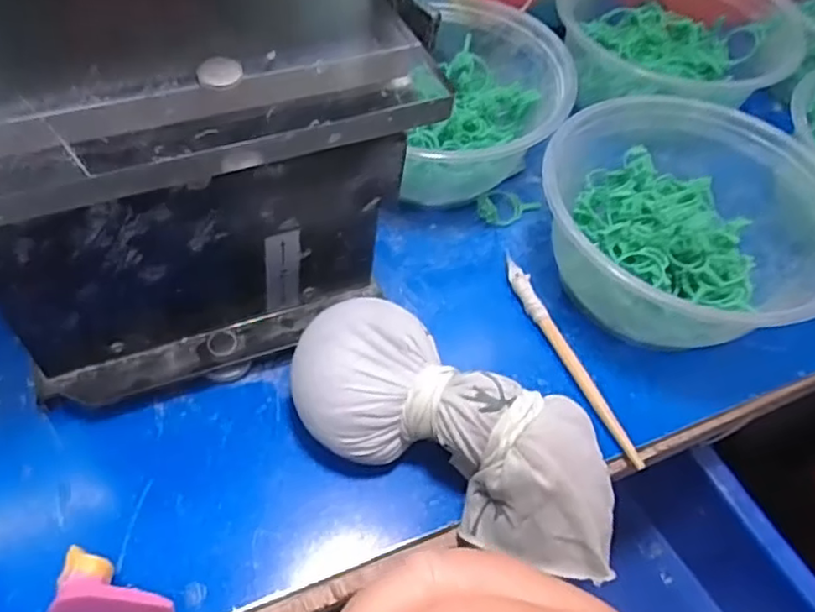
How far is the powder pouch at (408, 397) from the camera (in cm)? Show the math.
Edges: (293, 352), (613, 526)
Actual size parallel to the image plane ≈ 14.5 cm
Size in pixels = √((613 − 293)² + (526 − 352)²) = 364 px
Focal length ≈ 640 px
Depth = focal length × actual size / size in pixels = 640 × 14.5 / 364 = 25.5 cm
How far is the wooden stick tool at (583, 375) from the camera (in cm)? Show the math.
Edges: (505, 258), (637, 471)
Actual size parallel to the image plane ≈ 11.7 cm
Size in pixels = √((637 − 505)² + (471 − 258)²) = 251 px
Depth = focal length × actual size / size in pixels = 640 × 11.7 / 251 = 29.8 cm
